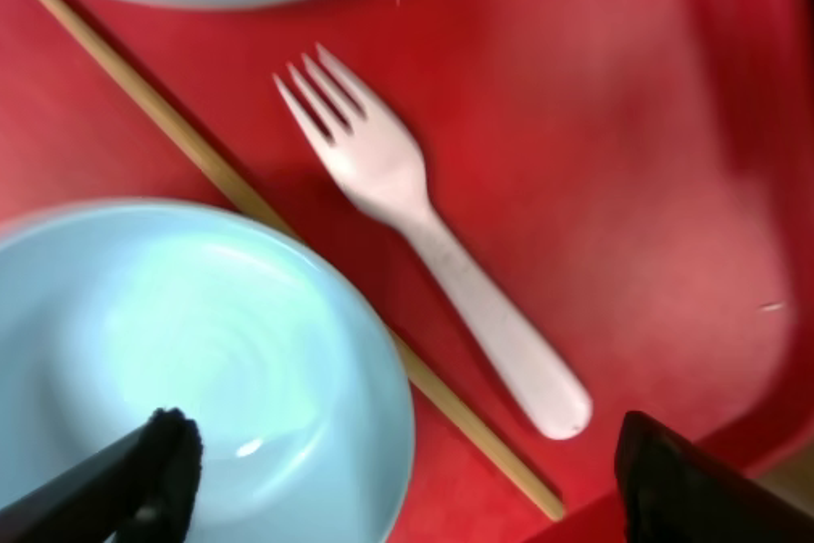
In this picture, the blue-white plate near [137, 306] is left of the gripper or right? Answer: Hmm, left.
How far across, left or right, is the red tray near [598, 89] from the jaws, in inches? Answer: From here, 2.6 in to the right.
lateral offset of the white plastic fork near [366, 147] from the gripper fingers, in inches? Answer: Something like 0.5 in to the left.
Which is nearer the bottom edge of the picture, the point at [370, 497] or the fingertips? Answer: The point at [370, 497] is closer to the bottom edge than the fingertips.
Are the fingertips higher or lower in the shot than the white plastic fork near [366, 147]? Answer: The fingertips are lower in the shot.
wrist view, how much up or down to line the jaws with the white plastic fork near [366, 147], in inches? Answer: I'd say 1.3 in up.
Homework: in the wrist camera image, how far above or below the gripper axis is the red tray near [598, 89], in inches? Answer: A correction of 1.7 in up.
